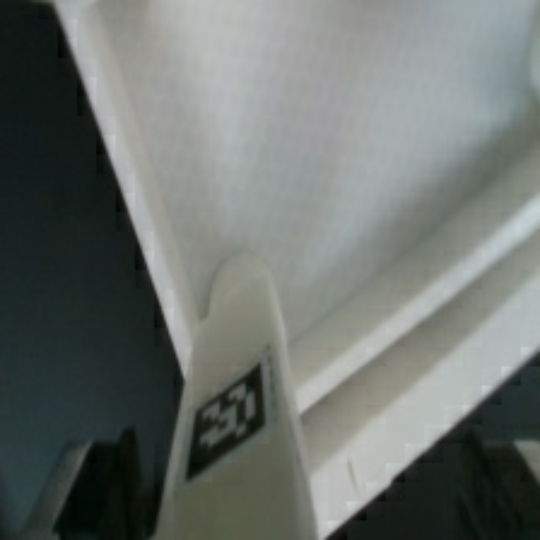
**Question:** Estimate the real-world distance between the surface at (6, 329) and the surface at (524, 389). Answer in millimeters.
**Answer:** Approximately 265mm

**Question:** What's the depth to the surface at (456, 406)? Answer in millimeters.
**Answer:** Approximately 171mm

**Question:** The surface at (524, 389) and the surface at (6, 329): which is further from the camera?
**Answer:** The surface at (524, 389)

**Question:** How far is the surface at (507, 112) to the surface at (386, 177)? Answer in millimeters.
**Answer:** Approximately 59mm

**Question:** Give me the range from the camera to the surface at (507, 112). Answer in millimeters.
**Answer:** Approximately 180mm

